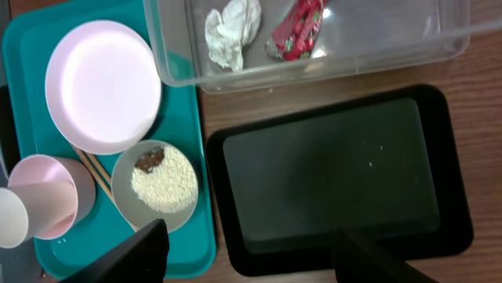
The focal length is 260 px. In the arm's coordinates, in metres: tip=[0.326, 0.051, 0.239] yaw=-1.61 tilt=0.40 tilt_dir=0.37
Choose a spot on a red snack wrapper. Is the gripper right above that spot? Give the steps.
Red snack wrapper: at (290, 44)
Where the gripper would land: (280, 155)
Gap right in the image ≈ 0.012 m
Gap up in the image ≈ 0.129 m
Image right, in the arm's axes = (cos(yaw), sin(yaw)) = (cos(-1.61), sin(-1.61)) = (-0.039, -0.999)
Image up, in the arm's axes = (-sin(yaw), cos(yaw)) = (0.999, -0.039)
Move = gap right × image right + gap up × image up = 0.012 × (-0.039, -0.999) + 0.129 × (0.999, -0.039) = (0.128, -0.017) m
New position = tip + move = (0.326, 0.051) + (0.128, -0.017) = (0.454, 0.034) m
Length of the move = √(0.128² + (-0.017)²) = 0.129 m
Lined up (within 0.02 m)? 0.129 ≥ 0.02, so no
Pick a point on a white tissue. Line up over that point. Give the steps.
White tissue: at (232, 27)
Where the gripper would land: (280, 155)
Gap right in the image ≈ -0.053 m
Gap up in the image ≈ 0.151 m
Image right, in the arm's axes = (cos(yaw), sin(yaw)) = (cos(-1.61), sin(-1.61)) = (-0.039, -0.999)
Image up, in the arm's axes = (-sin(yaw), cos(yaw)) = (0.999, -0.039)
Move = gap right × image right + gap up × image up = -0.053 × (-0.039, -0.999) + 0.151 × (0.999, -0.039) = (0.153, 0.047) m
New position = tip + move = (0.326, 0.051) + (0.153, 0.047) = (0.479, 0.098) m
Length of the move = √(0.153² + 0.047²) = 0.160 m
Lined up already (within 0.02 m)? 0.160 ≥ 0.02, so no
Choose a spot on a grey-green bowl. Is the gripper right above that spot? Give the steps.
Grey-green bowl: at (136, 212)
Where the gripper would land: (280, 155)
Gap right in the image ≈ -0.191 m
Gap up in the image ≈ -0.080 m
Image right, in the arm's axes = (cos(yaw), sin(yaw)) = (cos(-1.61), sin(-1.61)) = (-0.039, -0.999)
Image up, in the arm's axes = (-sin(yaw), cos(yaw)) = (0.999, -0.039)
Move = gap right × image right + gap up × image up = -0.191 × (-0.039, -0.999) + (-0.080) × (0.999, -0.039) = (-0.072, 0.194) m
New position = tip + move = (0.326, 0.051) + (-0.072, 0.194) = (0.254, 0.245) m
Length of the move = √((-0.072)² + 0.194²) = 0.207 m
Lined up (within 0.02 m)? 0.207 ≥ 0.02, so no
